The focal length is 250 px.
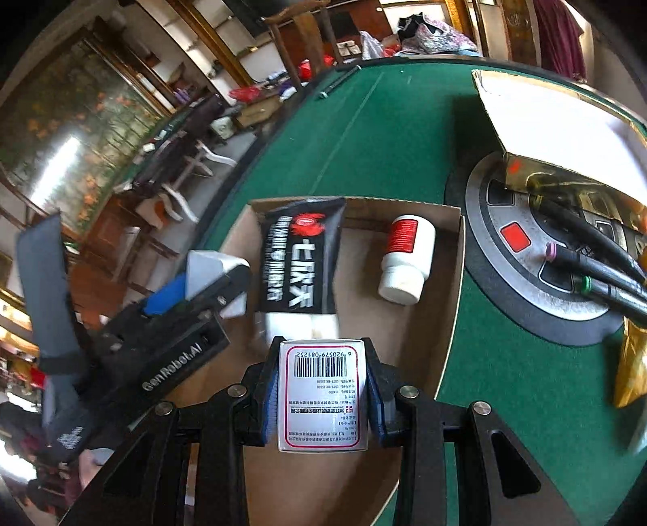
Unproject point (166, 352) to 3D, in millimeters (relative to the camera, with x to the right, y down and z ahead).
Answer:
(-70, 33, 95)

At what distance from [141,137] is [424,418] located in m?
3.373

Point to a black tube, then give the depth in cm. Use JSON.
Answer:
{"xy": [301, 259], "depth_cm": 16.1}

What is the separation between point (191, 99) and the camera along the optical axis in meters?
2.186

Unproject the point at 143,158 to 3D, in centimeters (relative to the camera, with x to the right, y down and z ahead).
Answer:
(-117.0, -80.1, 119.3)

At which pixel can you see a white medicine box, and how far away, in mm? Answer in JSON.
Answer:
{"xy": [322, 395], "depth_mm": 90}

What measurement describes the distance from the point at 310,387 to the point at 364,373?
22 millimetres

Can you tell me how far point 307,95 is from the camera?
0.405 metres

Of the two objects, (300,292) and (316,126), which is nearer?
(300,292)

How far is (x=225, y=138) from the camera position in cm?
242.6

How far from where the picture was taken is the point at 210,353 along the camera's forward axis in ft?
0.368

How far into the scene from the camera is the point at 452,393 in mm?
134

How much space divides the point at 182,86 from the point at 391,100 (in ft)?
10.896

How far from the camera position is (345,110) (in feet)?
1.074

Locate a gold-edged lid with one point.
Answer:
[566,134]

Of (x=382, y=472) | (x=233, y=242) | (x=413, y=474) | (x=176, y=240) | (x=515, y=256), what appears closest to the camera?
(x=413, y=474)

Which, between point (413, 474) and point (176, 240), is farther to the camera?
point (176, 240)

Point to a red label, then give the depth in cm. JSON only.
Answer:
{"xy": [403, 236], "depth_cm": 15.4}

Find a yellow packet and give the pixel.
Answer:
(631, 364)

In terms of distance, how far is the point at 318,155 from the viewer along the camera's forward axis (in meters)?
0.295

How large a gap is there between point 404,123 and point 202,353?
32.6 cm

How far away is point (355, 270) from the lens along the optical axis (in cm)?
19.8

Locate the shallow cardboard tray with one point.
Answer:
(455, 283)
